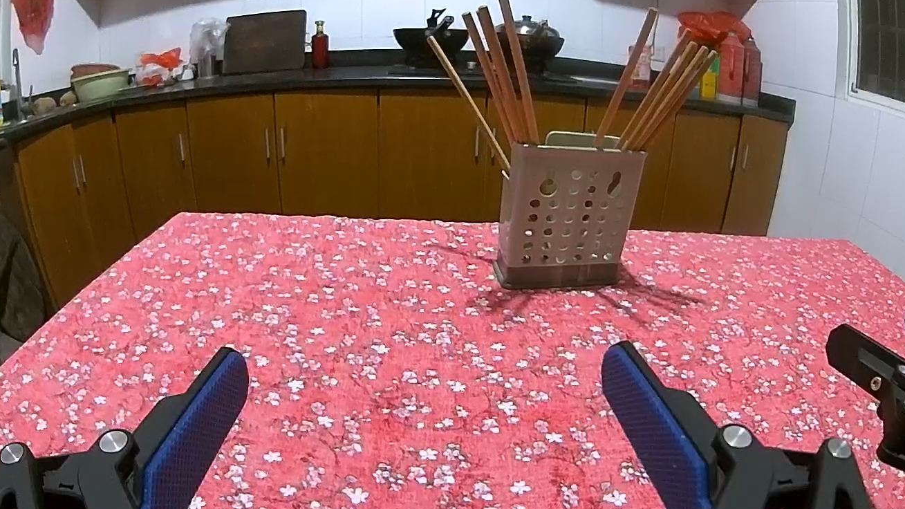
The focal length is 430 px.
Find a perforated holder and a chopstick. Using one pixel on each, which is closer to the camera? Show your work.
Perforated holder: pixel (566, 209), depth ~ 38.0 cm
Chopstick: pixel (651, 15), depth ~ 25.9 cm
Compare the depths: 25.9 < 38.0
Closer to the camera: chopstick
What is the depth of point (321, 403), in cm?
26.1
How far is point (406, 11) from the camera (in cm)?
183.2
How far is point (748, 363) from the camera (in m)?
0.281
